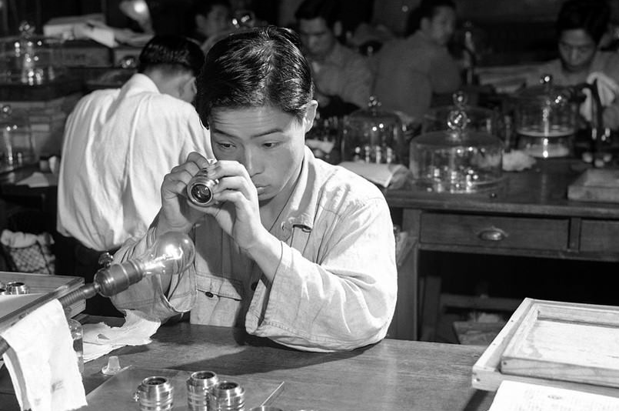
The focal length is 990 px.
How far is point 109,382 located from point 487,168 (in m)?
2.83

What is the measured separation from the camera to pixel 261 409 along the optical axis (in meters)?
1.66

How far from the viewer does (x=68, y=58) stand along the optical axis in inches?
235

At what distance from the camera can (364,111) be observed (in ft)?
16.6

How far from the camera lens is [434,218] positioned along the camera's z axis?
412 centimetres

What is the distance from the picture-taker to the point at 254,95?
205 cm

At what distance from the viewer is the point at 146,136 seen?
3809mm

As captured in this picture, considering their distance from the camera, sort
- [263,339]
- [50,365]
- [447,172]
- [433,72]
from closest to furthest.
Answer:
[50,365]
[263,339]
[447,172]
[433,72]

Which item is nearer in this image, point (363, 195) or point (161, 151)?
point (363, 195)

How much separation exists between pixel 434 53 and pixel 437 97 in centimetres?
30

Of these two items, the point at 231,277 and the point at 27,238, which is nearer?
the point at 231,277

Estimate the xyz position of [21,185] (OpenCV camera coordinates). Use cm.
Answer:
(-136, -9, 459)

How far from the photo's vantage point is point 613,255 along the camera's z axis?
3.92 m

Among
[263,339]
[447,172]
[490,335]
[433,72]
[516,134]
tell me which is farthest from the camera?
[433,72]

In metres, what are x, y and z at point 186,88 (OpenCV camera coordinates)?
(-0.51, -0.49, 4.10)

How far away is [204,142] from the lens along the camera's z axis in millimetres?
3814

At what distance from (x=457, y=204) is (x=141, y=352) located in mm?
2223

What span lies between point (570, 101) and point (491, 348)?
365 centimetres

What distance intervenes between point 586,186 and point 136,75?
1862mm

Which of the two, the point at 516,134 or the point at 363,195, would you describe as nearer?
the point at 363,195

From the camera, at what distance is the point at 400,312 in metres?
3.73

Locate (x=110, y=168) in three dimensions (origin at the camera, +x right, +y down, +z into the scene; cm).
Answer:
(-79, -15, 387)

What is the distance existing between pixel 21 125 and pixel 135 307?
321 cm
